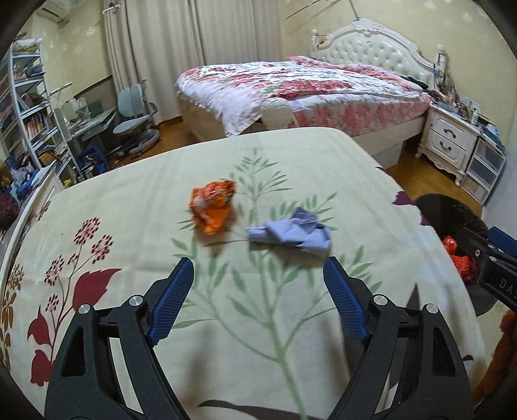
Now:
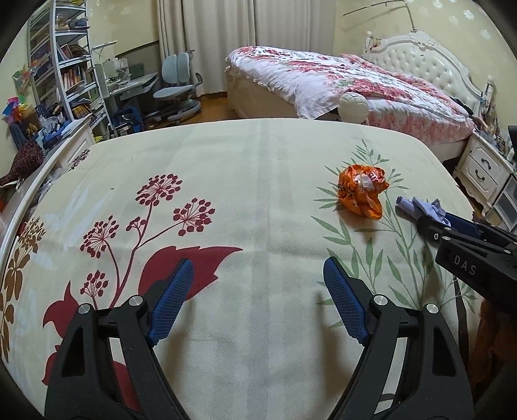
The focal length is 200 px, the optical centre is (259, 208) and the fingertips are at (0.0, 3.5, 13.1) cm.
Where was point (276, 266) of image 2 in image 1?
[138, 279]
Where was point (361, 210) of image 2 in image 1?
[202, 228]
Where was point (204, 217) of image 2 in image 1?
[106, 248]
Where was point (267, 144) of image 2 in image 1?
[161, 178]
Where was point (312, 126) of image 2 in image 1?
[207, 149]
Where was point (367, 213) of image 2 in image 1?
[206, 228]
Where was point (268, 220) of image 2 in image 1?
[140, 245]
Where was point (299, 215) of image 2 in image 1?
[162, 238]
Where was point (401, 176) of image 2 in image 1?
[285, 177]
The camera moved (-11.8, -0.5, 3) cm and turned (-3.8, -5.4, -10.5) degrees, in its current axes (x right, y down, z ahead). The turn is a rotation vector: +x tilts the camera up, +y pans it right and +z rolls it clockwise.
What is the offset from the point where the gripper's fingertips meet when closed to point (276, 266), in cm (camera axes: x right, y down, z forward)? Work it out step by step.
Same point in image 1: (138, 279)
Lens distortion: too large to triangulate
Depth by eye ≈ 13.6 cm
Right of the camera = (x − centre x) × depth / focal length = (276 − 259) × 13.6 / 200 = 1.2 cm
Down from the camera = (y − centre y) × depth / focal length = (266 − 208) × 13.6 / 200 = 3.9 cm
Offset = (right, down, depth) − fingertips = (1.2, 3.9, 13.6) − (0.0, 3.5, 13.1) = (1.2, 0.4, 0.5) cm
Between the fingers? yes
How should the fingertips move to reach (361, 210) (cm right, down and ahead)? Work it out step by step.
Same point in image 1: (202, 228)
Lens distortion: too large to triangulate
Depth by eye ≈ 15.0 cm
Right of the camera ≈ 8.4 cm
Down from the camera ≈ 0.2 cm
Offset = (right, down, depth) − fingertips = (8.4, 0.2, 15.0) − (0.0, 3.5, 13.1) = (8.4, -3.3, 1.9) cm
Between the fingers? no
